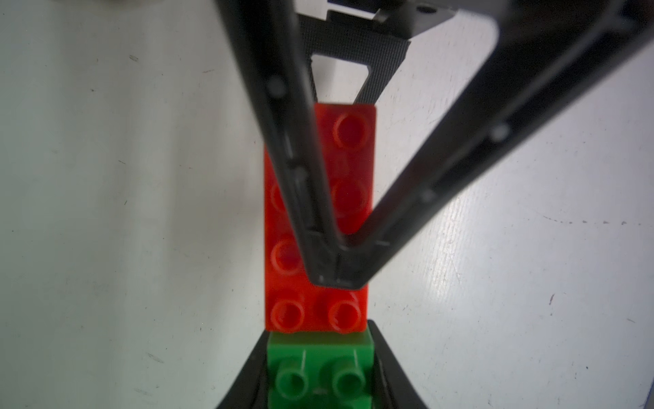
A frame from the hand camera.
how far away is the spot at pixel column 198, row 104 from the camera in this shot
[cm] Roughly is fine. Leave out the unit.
19
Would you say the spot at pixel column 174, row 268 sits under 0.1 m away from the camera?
no
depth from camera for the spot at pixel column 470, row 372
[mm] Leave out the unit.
217
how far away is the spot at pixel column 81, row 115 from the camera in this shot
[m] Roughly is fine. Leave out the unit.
0.19
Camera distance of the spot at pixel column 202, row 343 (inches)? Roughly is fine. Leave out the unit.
9
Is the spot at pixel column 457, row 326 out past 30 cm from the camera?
no
